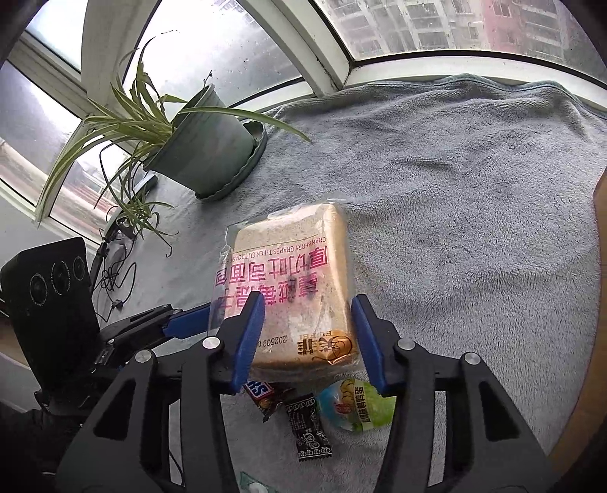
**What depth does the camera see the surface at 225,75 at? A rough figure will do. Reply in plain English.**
I'd estimate 0.33 meters.

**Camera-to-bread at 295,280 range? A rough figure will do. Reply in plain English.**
Roughly 0.13 meters from the viewpoint.

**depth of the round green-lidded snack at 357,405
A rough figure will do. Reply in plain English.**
That's 0.10 meters.

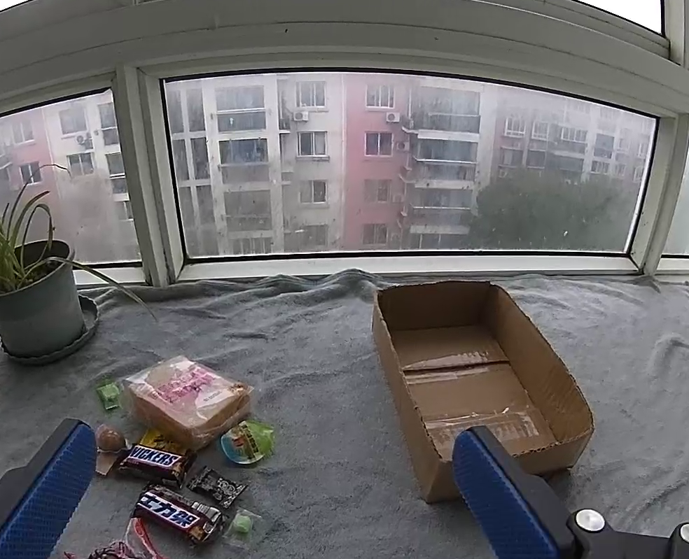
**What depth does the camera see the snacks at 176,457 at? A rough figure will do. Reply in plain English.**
I'd estimate 0.33 meters.

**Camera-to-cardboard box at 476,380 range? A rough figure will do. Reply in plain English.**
Roughly 0.46 meters from the viewpoint.

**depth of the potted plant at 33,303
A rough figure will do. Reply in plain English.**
That's 0.40 meters.

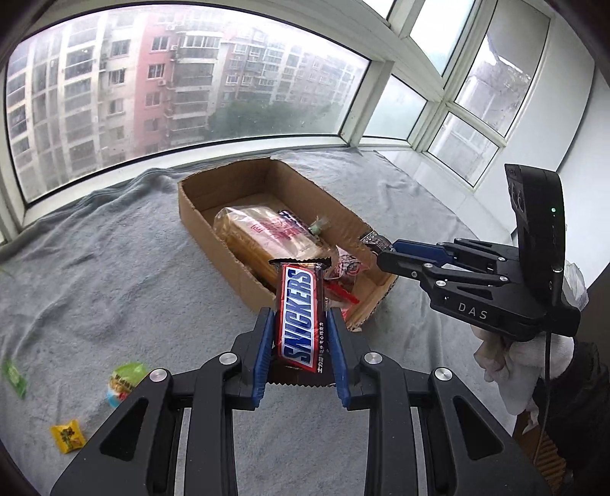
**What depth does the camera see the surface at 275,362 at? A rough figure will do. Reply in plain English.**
I'd estimate 0.10 meters.

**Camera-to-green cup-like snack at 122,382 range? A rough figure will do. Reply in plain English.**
Roughly 0.13 meters from the viewpoint.

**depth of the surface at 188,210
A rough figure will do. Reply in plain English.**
That's 0.23 meters.

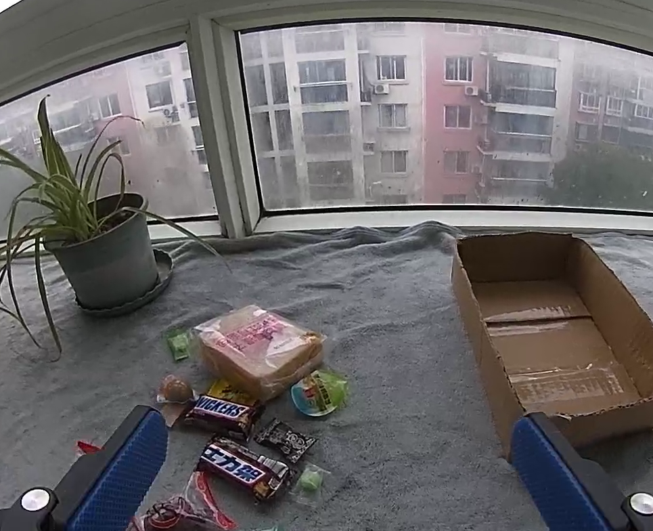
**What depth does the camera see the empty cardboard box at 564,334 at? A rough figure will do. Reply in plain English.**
I'd estimate 0.38 meters.

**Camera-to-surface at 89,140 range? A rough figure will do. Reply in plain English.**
Roughly 0.58 meters from the viewpoint.

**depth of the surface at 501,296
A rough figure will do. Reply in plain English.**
That's 0.45 meters.

